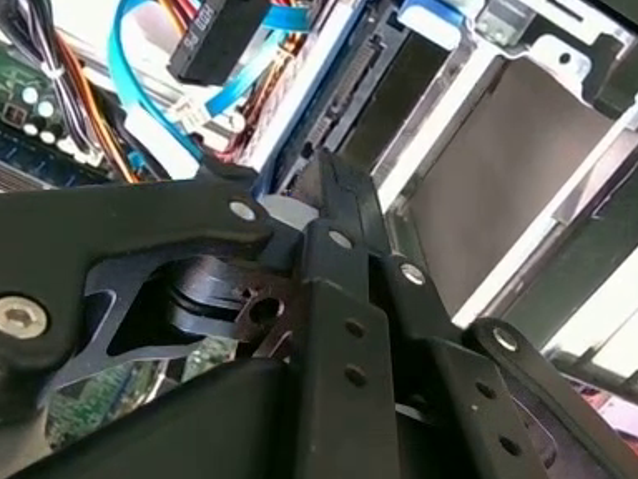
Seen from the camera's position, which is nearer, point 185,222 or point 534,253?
point 185,222

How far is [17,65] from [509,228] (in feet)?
0.806

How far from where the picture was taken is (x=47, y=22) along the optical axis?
0.252 metres

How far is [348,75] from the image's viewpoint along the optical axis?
0.190m

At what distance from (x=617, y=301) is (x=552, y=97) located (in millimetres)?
201

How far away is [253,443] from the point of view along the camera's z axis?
0.075 m

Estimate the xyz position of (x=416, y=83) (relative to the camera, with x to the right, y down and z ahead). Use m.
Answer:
(0.027, -0.044, 0.187)

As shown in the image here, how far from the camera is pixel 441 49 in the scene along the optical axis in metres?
0.183

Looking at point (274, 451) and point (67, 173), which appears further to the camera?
point (67, 173)

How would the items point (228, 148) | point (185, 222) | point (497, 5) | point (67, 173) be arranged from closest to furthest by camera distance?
1. point (185, 222)
2. point (497, 5)
3. point (228, 148)
4. point (67, 173)

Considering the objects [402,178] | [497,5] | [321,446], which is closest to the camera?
[321,446]

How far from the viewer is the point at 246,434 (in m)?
0.076

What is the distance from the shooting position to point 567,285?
0.641 feet

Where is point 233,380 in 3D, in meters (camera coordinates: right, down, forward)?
(-0.011, 0.018, 0.083)

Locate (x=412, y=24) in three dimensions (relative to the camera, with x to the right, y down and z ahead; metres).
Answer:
(0.024, -0.056, 0.172)

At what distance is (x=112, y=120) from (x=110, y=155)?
0.016 meters

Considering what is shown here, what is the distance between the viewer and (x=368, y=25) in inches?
7.28

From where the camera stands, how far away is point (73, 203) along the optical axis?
0.300 feet

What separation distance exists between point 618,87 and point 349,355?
12.5cm

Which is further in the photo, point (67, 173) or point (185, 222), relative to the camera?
point (67, 173)

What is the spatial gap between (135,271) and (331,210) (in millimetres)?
57

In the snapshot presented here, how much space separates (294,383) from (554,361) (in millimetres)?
386

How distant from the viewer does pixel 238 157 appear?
0.266 meters
